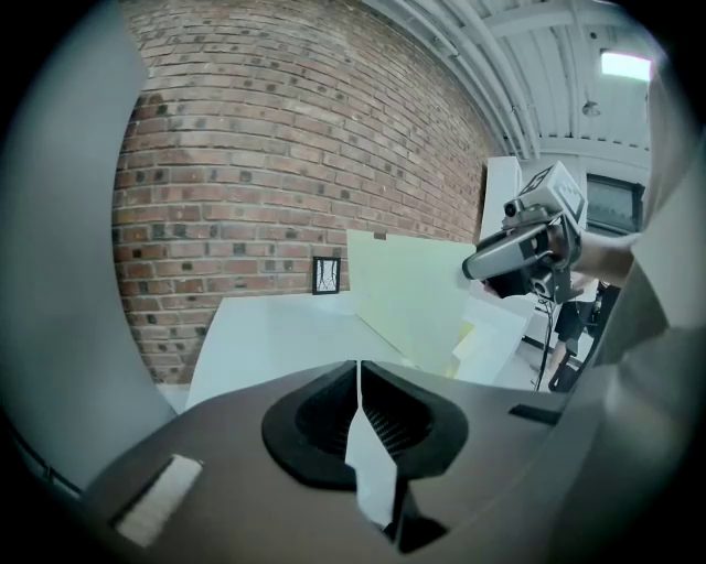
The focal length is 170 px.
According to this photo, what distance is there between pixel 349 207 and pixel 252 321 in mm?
539

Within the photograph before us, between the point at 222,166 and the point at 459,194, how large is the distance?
54.56 inches

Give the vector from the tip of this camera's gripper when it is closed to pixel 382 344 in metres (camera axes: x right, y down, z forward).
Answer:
(0.056, 0.106, 0.288)

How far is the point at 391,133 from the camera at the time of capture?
63.6cm

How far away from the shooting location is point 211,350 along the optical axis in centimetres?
26.5

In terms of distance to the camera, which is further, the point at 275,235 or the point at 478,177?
the point at 478,177

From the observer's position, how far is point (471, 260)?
151mm

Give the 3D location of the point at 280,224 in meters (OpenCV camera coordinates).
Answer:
(-0.261, -0.194, 0.535)

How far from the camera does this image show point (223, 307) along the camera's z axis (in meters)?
0.432

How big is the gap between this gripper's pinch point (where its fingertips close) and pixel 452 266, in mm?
145

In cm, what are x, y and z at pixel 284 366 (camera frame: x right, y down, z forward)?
(-13.7, 16.4, 28.3)

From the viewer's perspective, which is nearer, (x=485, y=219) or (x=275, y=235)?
(x=275, y=235)

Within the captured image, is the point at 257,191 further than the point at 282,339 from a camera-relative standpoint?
Yes

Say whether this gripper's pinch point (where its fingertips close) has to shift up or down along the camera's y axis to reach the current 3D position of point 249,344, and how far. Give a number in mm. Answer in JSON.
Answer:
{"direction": "down", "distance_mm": 88}

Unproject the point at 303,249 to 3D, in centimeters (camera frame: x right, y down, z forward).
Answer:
(-19.6, -11.4, 60.5)

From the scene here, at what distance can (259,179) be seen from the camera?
0.453 meters

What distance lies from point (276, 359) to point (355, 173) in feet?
2.275

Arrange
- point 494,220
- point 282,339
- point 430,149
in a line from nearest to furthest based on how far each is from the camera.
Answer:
point 282,339 → point 430,149 → point 494,220

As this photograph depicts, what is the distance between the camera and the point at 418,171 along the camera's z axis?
786 mm

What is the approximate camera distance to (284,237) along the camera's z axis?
21.80 inches

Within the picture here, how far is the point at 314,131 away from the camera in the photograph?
0.483 meters

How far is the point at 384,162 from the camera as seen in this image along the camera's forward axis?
66.7 cm

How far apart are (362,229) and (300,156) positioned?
0.377 meters

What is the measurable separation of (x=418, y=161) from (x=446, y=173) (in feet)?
0.964

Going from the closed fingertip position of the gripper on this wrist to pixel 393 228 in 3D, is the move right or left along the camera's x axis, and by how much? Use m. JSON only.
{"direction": "right", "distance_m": 0.175}

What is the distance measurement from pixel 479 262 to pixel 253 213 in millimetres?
601

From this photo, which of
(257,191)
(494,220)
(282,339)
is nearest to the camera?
(282,339)
